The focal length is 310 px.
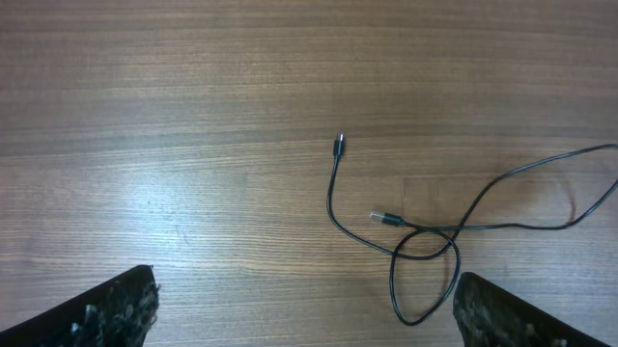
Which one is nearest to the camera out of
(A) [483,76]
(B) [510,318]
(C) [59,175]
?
(B) [510,318]

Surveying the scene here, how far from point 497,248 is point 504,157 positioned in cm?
10.0

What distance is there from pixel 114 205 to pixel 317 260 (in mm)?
209

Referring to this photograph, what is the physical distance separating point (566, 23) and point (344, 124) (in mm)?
315

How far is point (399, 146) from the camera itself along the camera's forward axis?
33.9 centimetres

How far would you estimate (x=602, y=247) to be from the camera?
32.5 cm

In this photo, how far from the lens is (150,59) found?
34.8cm

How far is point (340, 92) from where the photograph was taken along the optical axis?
350 mm

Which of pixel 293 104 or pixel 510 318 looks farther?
pixel 293 104

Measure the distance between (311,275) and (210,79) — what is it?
0.236 meters

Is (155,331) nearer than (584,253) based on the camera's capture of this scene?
Yes

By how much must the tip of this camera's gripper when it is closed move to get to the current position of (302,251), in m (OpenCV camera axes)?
(-0.006, 0.042, 0.214)

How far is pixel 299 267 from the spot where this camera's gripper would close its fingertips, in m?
0.218

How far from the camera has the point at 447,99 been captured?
354 mm

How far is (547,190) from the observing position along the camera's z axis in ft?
1.101

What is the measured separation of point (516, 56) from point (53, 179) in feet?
1.742

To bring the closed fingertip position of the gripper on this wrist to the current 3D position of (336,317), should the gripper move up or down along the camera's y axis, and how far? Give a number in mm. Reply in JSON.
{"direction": "down", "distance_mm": 103}

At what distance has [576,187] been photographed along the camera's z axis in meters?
0.338

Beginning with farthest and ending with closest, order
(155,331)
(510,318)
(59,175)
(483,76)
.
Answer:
(483,76) → (59,175) → (155,331) → (510,318)

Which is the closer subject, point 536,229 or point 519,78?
point 536,229

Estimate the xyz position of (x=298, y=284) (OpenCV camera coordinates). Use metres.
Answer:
(-0.010, 0.107, 0.302)

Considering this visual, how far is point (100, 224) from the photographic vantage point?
306mm

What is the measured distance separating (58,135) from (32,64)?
92mm

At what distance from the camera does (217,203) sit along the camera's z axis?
0.316m

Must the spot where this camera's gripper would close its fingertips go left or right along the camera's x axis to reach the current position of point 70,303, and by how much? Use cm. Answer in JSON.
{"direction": "left", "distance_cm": 5.1}

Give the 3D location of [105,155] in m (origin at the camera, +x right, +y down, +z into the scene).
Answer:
(-0.211, -0.019, 0.321)

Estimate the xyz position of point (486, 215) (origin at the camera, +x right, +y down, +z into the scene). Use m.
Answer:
(0.185, 0.043, 0.326)
